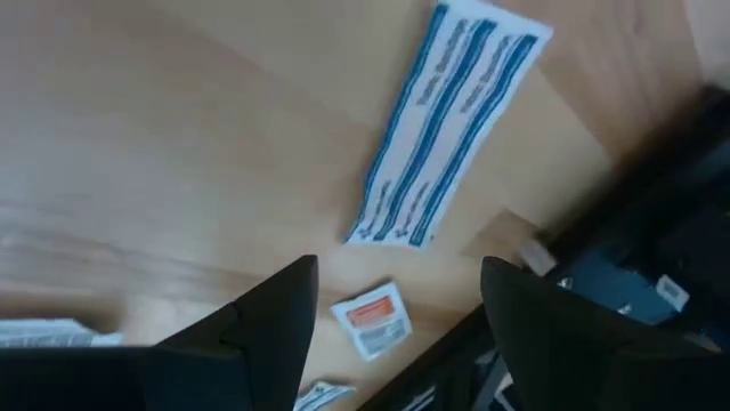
(1) What's the straight-line gap from fingertip to the white packet at (371, 315)?
Solution: 2.7 inches.
(2) need to line up on the blue-printed strip at (528, 40), how much each way
Solution: Right: 1.3 inches and up: 2.5 inches.
